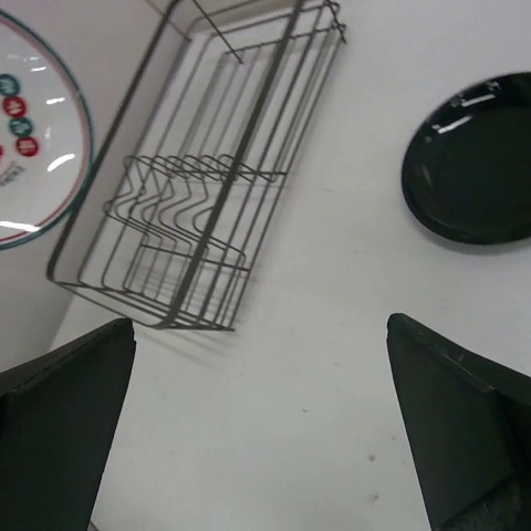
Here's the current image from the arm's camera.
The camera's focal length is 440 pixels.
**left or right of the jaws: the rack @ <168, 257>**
left

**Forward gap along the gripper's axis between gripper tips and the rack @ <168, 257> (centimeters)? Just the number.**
29.4

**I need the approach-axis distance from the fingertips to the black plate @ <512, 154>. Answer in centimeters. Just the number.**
20.6

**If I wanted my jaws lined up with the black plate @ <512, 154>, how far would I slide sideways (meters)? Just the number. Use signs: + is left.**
-0.193

